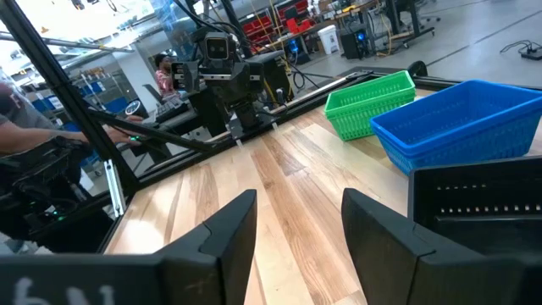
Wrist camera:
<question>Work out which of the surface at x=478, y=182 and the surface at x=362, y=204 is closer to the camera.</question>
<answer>surface at x=362, y=204</answer>
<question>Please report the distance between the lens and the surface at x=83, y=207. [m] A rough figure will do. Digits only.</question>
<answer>0.71</answer>
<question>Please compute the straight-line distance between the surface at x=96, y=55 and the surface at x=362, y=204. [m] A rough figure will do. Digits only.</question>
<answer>4.13</answer>
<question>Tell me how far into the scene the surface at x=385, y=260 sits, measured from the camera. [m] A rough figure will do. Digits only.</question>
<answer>0.07</answer>
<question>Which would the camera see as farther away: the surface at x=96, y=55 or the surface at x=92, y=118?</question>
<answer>surface at x=96, y=55</answer>
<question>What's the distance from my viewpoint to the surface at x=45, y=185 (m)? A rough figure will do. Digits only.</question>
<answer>0.66</answer>
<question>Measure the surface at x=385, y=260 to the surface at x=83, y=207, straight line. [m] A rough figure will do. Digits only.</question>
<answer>0.83</answer>
